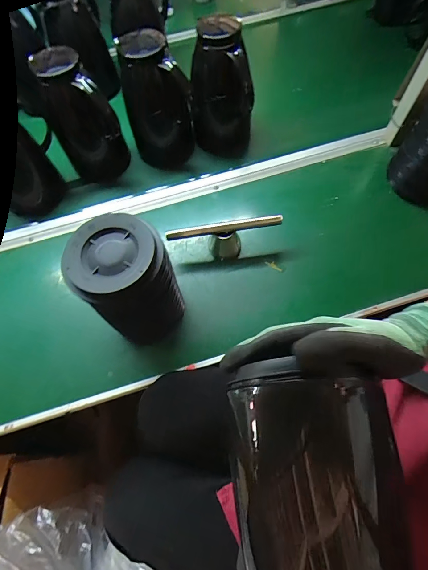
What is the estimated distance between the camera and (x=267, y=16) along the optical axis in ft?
2.885

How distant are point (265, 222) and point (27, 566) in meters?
0.627

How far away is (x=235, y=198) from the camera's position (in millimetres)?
644

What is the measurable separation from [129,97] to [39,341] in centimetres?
48.6

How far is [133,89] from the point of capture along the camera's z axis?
1.907 ft

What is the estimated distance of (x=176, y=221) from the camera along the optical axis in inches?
26.18

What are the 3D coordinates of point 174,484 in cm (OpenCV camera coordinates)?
(-5.2, 26.4, 41.4)

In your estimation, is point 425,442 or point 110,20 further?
point 110,20

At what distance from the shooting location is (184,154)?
680mm

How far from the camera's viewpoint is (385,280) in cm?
55.8

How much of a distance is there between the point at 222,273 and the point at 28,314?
37.0cm

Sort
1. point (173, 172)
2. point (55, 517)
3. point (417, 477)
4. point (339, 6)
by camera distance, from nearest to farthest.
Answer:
point (417, 477), point (55, 517), point (173, 172), point (339, 6)

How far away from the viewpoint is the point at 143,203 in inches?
25.23

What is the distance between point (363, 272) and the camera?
1.875ft

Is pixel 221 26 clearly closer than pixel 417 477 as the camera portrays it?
No

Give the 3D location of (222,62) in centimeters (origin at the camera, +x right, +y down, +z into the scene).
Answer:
(1.5, -39.9, 55.9)

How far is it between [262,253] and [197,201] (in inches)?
7.16

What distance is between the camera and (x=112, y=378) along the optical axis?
1.657 ft

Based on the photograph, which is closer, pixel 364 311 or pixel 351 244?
pixel 364 311

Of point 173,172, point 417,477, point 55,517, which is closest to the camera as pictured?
point 417,477

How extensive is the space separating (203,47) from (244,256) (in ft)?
1.215

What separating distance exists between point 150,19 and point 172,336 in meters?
0.696

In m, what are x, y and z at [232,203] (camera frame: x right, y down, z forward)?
(0.039, -0.169, 0.647)
